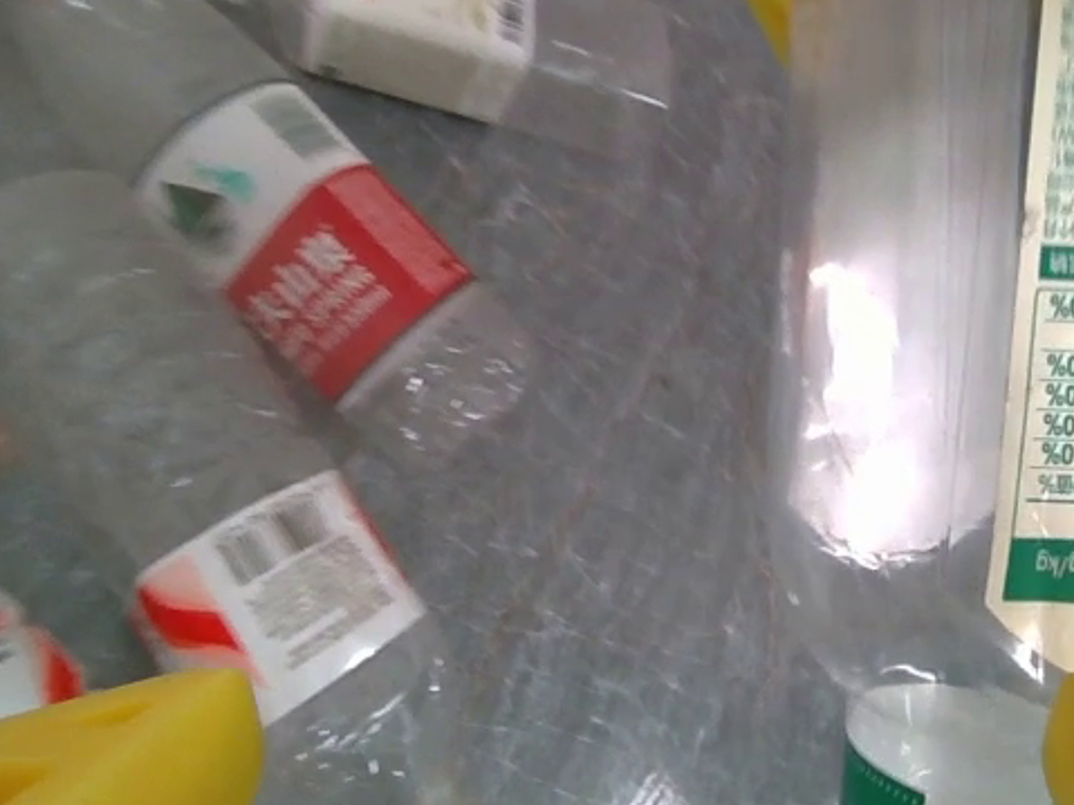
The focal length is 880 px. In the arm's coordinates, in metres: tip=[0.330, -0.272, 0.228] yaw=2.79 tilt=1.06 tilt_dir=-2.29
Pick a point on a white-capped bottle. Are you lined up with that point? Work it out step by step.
White-capped bottle: pixel (404, 5)
Going straight down, the gripper lands at: (303, 794)
Offset right in the picture ≈ -0.013 m (as if seen from straight overhead; perspective puts the point's pixel right of the landing spot)
Offset up in the picture ≈ 0.273 m
Picture right, in the arm's axes = (cos(yaw), sin(yaw)) = (cos(2.79), sin(2.79)) = (-0.939, 0.344)
Picture up, in the arm's axes = (-sin(yaw), cos(yaw)) = (-0.344, -0.939)
Move = offset right × picture right + offset up × picture up = -0.013 × (-0.939, 0.344) + 0.273 × (-0.344, -0.939) = (-0.082, -0.261) m
Target = tip + move = (0.330, -0.272) + (-0.082, -0.261) = (0.248, -0.533) m
Length of the move = √((-0.082)² + (-0.261)²) = 0.274 m
Lined up (within 0.02 m)? 0.274 ≥ 0.02, so no
